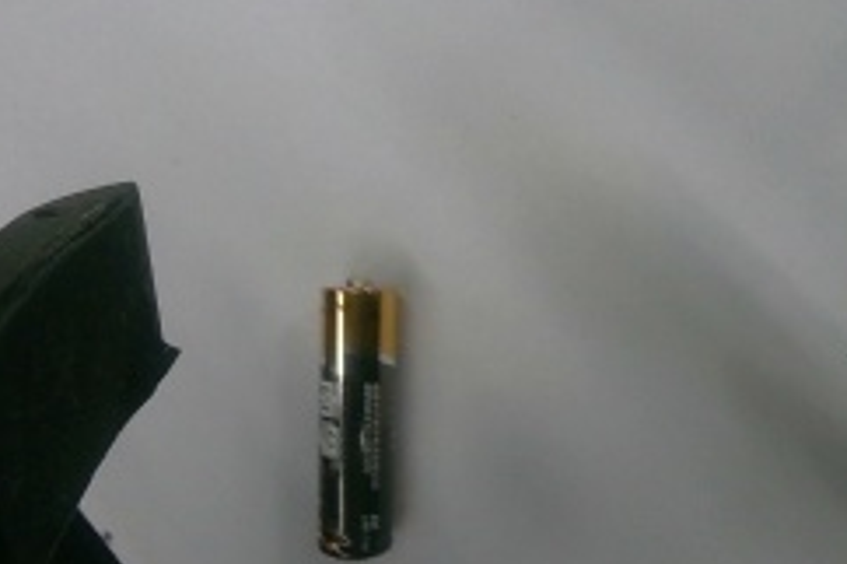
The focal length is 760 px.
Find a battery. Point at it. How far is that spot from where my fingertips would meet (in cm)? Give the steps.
Where the fingertips would meet: at (510, 271), depth ≈ 11.2 cm
Battery: at (362, 306), depth ≈ 13.9 cm
Ahead = object depth - fingertip depth = 13.9 - 11.2 = 2.7 cm
Right of the fingertips ≈ -2.5 cm
Down from the fingertips ≈ 0.8 cm
Distance = √(ahead² + right² + down²) = √(2.7² + (-2.5)² + 0.8²) = 3.8 cm
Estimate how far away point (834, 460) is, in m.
0.129
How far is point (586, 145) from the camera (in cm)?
14.2
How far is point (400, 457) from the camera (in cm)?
14.8
